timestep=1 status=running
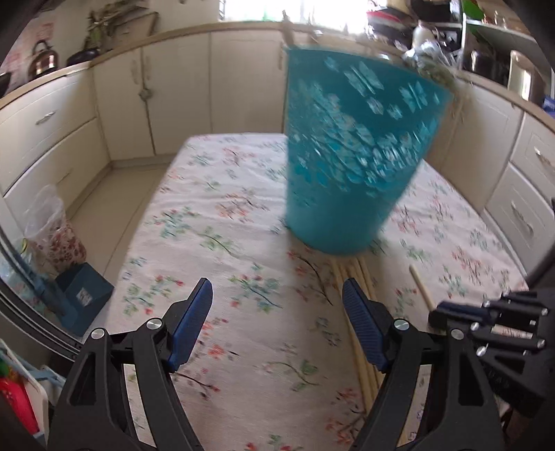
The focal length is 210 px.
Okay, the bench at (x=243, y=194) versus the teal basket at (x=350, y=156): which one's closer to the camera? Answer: the teal basket
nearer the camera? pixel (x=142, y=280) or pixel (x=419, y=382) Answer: pixel (x=419, y=382)
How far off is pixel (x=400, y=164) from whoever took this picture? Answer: 114 millimeters
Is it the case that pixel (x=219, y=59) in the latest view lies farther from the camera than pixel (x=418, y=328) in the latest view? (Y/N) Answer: Y
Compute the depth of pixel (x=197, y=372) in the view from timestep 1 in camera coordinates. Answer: 104 millimeters
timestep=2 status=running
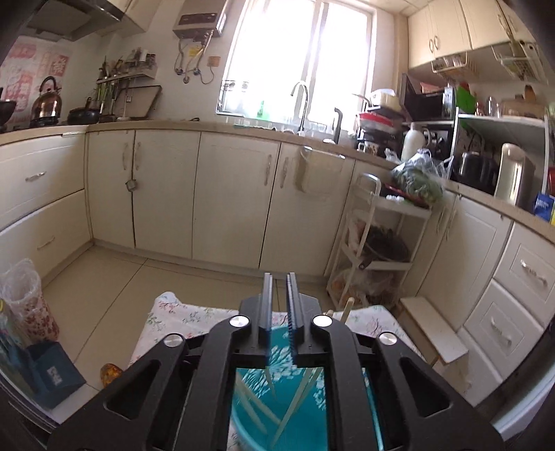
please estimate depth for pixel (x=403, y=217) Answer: 1015 millimeters
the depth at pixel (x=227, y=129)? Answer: 868 millimeters
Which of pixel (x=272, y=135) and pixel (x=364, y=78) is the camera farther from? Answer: pixel (x=364, y=78)
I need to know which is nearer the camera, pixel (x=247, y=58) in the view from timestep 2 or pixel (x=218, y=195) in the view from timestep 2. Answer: pixel (x=218, y=195) in the view from timestep 2
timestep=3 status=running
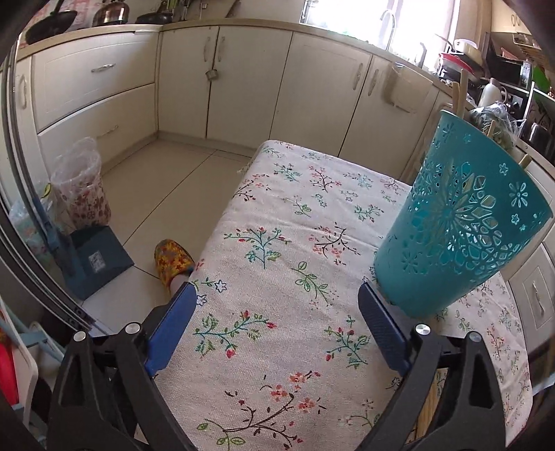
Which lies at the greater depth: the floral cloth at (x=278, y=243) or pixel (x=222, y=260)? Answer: the floral cloth at (x=278, y=243)
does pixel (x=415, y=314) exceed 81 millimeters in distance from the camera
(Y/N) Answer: Y
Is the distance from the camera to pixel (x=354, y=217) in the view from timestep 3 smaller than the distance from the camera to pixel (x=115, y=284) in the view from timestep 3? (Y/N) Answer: Y
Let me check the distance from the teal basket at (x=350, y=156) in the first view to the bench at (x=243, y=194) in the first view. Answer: 147 millimeters
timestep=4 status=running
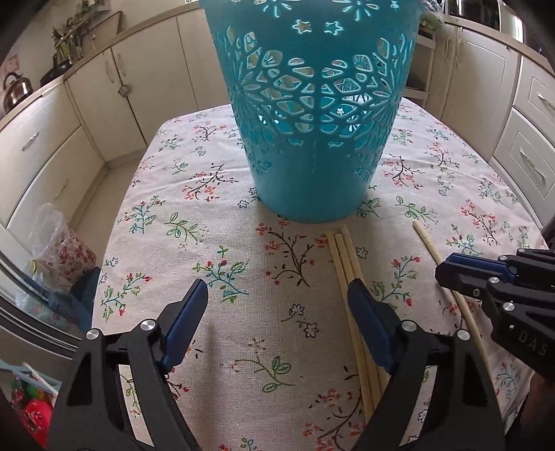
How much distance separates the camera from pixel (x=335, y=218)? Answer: 158 millimeters
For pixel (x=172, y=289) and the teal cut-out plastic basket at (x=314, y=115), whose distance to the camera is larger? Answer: pixel (x=172, y=289)
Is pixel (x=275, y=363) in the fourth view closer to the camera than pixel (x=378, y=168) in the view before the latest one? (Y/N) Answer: Y
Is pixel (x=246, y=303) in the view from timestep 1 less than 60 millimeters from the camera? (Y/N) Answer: N
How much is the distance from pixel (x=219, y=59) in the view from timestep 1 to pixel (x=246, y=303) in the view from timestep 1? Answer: 1045 millimeters
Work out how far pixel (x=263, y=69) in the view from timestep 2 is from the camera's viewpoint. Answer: 1245 millimeters
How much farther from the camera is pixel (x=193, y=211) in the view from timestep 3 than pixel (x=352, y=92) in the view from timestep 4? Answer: 726 millimeters
